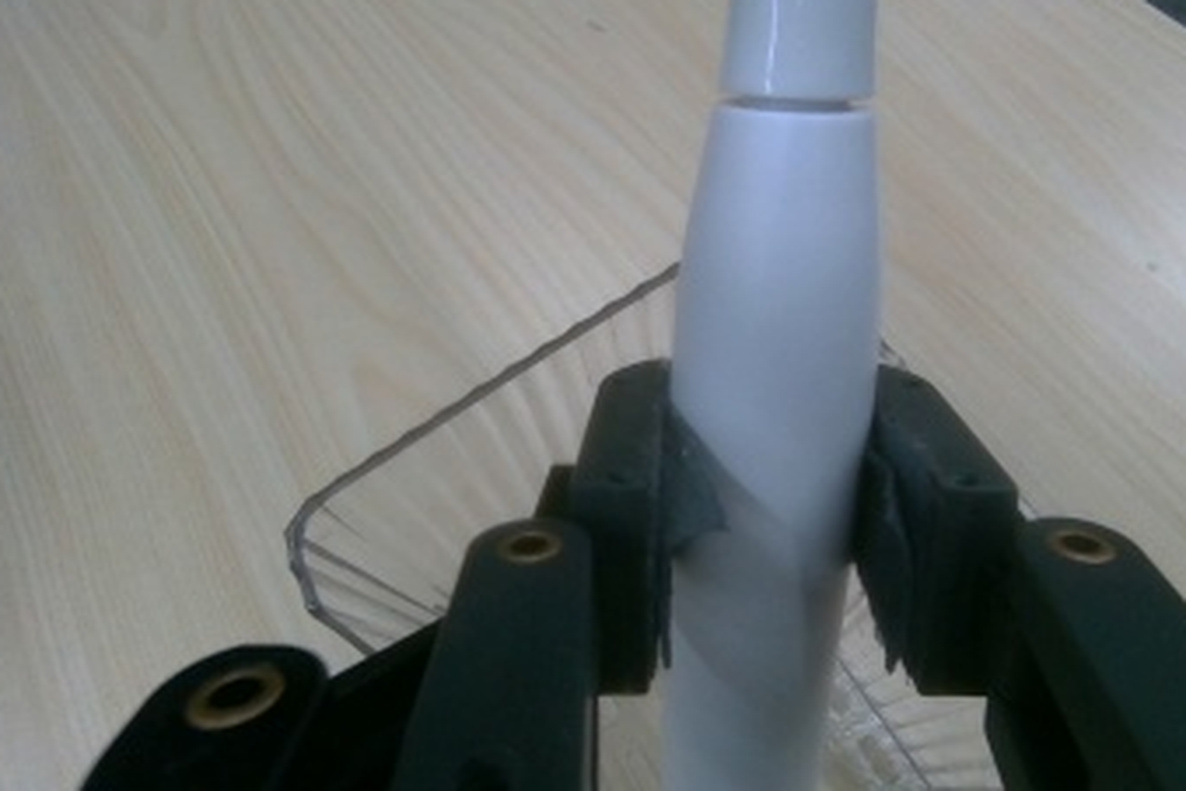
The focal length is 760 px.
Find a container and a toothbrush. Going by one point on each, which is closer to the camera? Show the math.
Container: pixel (400, 460), depth ~ 22.8 cm
Toothbrush: pixel (778, 355), depth ~ 8.1 cm
Comparison: 8.1 < 22.8
Closer to the camera: toothbrush
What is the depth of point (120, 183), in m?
0.279
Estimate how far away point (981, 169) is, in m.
0.285
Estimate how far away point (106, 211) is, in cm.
27.3
